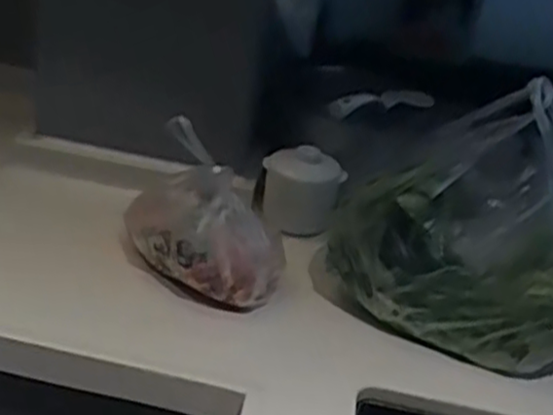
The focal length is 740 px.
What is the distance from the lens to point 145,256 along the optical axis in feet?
2.979

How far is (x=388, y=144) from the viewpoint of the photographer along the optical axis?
118.8 cm

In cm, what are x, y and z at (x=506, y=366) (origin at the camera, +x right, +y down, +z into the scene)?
(25.5, 17.6, 83.0)

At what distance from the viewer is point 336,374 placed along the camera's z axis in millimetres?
789

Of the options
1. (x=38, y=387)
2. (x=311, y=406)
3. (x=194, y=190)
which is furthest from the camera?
(x=194, y=190)

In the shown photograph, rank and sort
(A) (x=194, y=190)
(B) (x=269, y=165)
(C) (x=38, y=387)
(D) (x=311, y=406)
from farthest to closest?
(B) (x=269, y=165) → (A) (x=194, y=190) → (C) (x=38, y=387) → (D) (x=311, y=406)

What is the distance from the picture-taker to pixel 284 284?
35.98 inches

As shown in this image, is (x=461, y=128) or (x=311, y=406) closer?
(x=311, y=406)

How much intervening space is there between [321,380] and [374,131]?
19.32 inches

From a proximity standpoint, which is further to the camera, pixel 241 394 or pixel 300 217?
pixel 300 217

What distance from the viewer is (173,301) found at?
2.941ft

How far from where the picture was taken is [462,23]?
1.335m

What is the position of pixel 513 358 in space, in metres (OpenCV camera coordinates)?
(0.261, 0.165, 0.824)

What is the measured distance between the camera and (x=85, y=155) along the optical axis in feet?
3.644

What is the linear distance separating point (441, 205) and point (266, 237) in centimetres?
21.5

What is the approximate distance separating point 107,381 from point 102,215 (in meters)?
0.328

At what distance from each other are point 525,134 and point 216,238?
361 millimetres

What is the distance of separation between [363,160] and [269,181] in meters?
0.197

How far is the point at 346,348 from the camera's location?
0.834 metres

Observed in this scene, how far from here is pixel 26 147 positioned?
112.6 cm

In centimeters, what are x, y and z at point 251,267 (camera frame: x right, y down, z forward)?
(-2.9, 6.9, 85.9)

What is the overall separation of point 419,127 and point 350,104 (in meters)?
0.151
